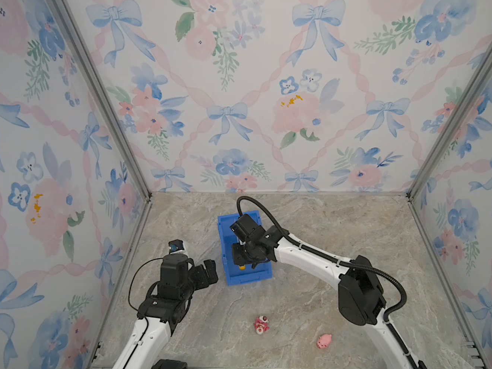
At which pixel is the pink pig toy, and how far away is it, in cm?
(324, 341), 82.3 cm
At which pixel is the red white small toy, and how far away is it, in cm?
(261, 325), 82.9 cm
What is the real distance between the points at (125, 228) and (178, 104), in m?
0.519
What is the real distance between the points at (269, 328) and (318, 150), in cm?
68.4
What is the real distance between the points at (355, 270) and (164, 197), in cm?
90.8
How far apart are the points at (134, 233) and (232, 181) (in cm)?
46.5
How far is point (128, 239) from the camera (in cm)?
113.5
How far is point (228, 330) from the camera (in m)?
0.862
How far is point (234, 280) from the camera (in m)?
0.916
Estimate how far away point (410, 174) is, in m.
1.186
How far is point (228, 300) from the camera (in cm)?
92.5
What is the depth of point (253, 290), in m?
0.942
